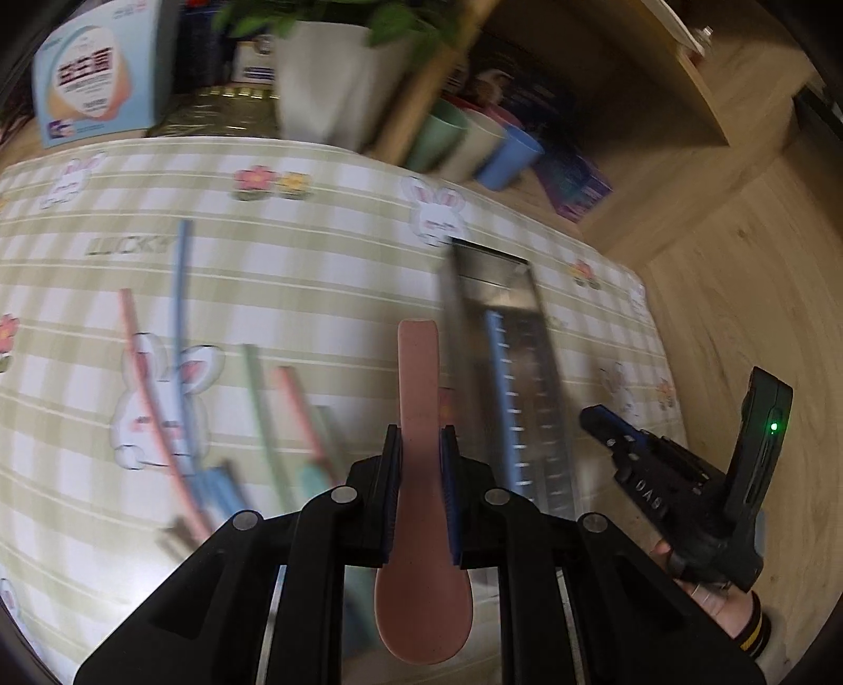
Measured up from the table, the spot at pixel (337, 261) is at 0.000 m.
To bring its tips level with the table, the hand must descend 0.092 m.
